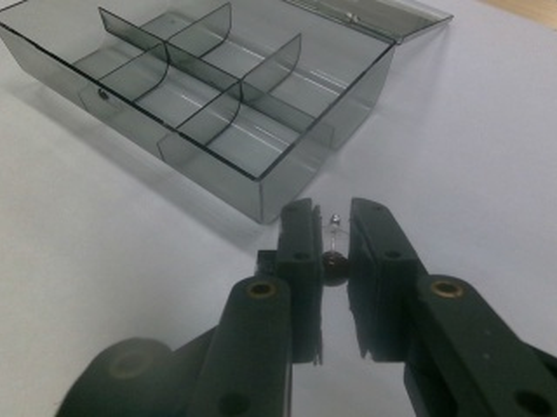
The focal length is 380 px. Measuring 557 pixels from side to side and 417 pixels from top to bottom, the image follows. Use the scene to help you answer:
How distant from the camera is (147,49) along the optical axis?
24.5 cm

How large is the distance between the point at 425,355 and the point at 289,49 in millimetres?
212

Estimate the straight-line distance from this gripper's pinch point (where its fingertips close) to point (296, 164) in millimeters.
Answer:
64

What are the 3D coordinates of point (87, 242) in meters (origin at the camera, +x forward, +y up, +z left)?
(0.182, -0.016, 0.089)

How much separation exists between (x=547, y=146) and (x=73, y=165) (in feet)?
0.893

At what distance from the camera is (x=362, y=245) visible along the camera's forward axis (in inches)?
3.30

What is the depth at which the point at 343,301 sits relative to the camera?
16.6cm

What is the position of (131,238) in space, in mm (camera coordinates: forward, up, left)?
(183, -14, 69)

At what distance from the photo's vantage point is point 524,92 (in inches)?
9.71

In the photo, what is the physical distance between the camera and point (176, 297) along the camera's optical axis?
167mm

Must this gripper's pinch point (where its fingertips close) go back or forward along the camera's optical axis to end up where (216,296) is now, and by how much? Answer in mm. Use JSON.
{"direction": "forward", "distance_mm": 56}

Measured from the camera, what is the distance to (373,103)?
229mm

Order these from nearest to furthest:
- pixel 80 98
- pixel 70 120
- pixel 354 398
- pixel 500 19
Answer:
pixel 354 398
pixel 80 98
pixel 70 120
pixel 500 19

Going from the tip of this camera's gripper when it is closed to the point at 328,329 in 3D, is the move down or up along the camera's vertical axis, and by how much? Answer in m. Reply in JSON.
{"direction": "down", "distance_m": 0.045}

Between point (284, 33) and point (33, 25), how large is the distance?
146 millimetres

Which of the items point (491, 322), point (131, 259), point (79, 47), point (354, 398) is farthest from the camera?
point (79, 47)

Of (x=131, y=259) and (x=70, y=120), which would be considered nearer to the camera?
(x=131, y=259)

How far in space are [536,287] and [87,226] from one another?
0.215 metres

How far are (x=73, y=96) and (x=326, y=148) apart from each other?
0.457ft

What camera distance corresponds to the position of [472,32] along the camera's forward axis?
28.6cm

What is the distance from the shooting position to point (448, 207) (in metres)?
0.194

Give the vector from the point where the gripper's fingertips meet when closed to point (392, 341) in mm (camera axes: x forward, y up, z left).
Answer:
(-36, -21, -8)

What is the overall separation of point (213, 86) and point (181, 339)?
0.147 metres

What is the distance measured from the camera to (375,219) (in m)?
0.090

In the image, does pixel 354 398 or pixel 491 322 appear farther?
pixel 354 398

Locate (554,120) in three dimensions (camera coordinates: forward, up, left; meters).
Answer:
(0.232, 0.057, -0.177)

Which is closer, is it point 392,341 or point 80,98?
point 392,341
